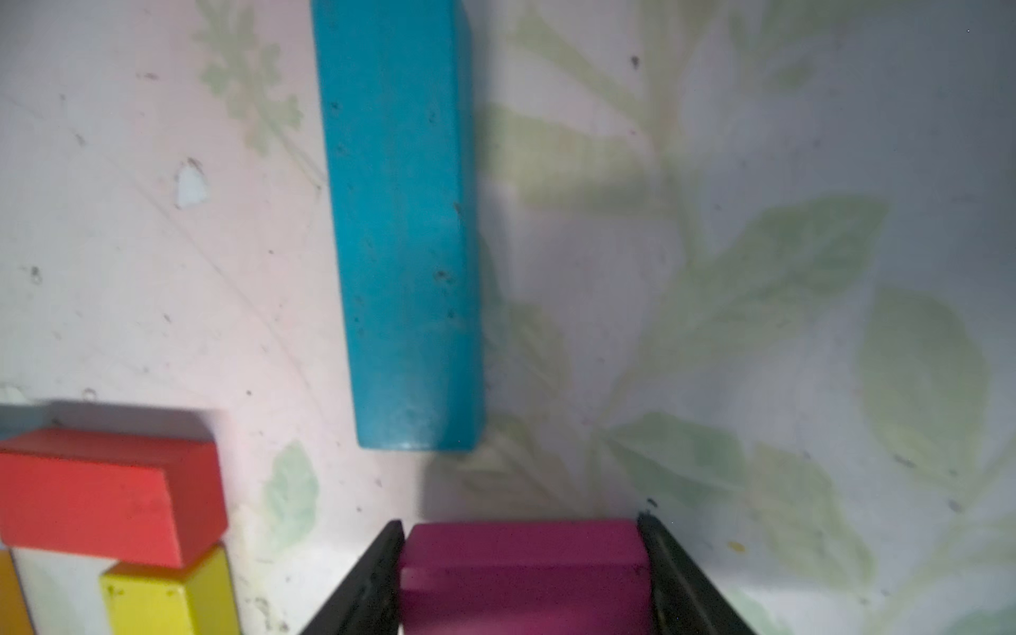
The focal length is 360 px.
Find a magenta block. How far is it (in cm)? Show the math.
Position in the image: (488, 578)
Endpoints: (400, 577), (650, 577)
Span in pixels = 650 - 400 = 250 px
Physical span ≈ 5.7 cm
Depth = focal length * physical span / span in pixels = 360 * 5.7 / 250 = 8.2 cm
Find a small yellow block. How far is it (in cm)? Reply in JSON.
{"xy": [160, 600], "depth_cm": 10.3}
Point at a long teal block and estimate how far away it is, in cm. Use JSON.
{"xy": [393, 47], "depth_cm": 6.9}
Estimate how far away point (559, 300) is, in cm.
8.8
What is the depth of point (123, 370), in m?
0.107
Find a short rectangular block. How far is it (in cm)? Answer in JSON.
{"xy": [103, 495], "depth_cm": 9.7}
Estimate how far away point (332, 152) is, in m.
0.074
